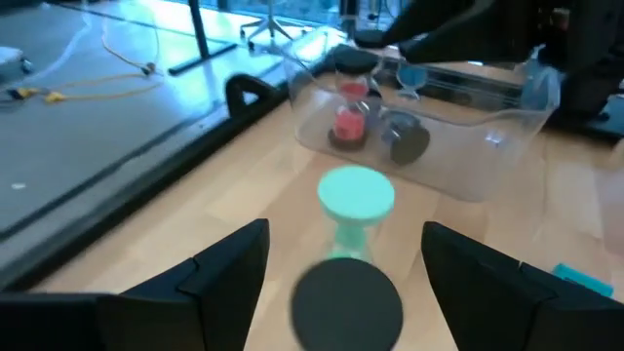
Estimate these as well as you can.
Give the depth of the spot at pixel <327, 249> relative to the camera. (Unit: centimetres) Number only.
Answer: 27
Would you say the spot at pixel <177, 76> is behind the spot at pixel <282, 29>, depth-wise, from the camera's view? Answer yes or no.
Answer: no
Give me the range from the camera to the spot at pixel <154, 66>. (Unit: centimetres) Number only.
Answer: 257
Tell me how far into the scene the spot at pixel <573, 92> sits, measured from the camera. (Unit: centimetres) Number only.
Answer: 39
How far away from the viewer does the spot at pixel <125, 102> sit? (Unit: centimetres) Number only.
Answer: 217
